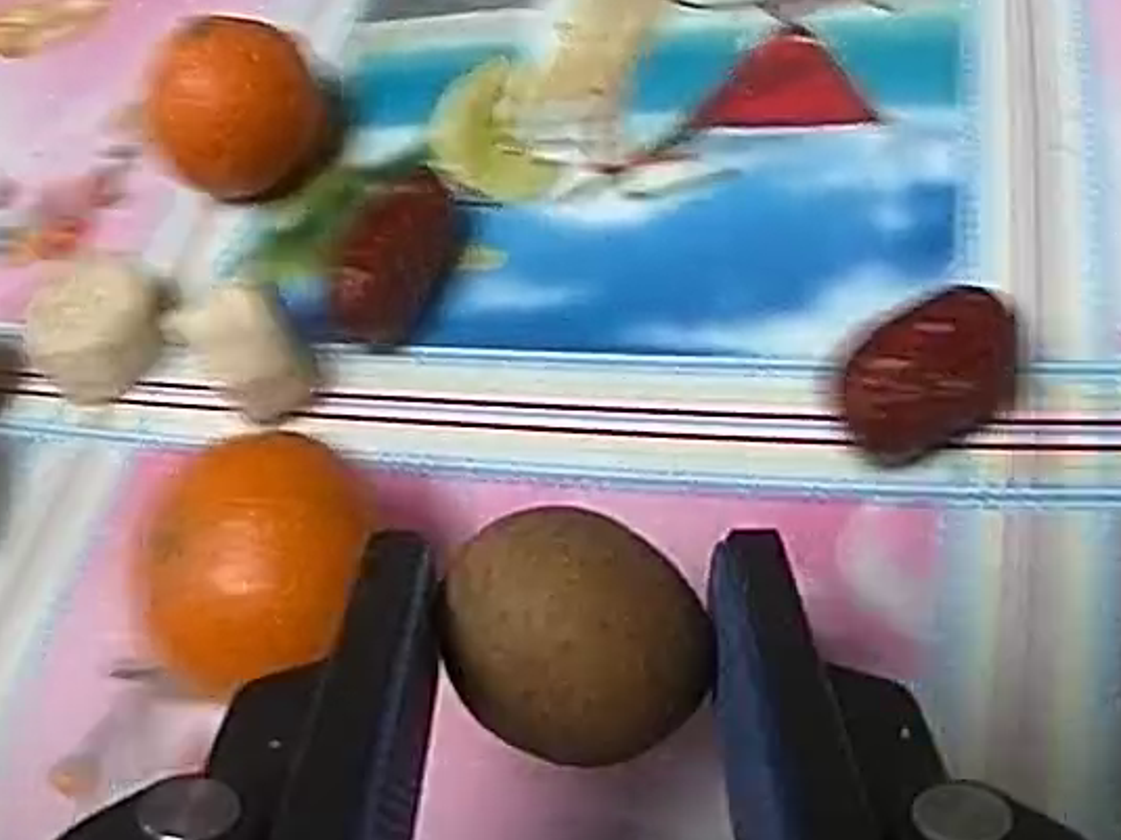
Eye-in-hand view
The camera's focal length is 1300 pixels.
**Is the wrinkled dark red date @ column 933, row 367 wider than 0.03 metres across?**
No

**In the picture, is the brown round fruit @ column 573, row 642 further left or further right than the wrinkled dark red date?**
Left

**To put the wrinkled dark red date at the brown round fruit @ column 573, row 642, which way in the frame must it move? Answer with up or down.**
Down

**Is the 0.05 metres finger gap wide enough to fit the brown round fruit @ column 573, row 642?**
Yes

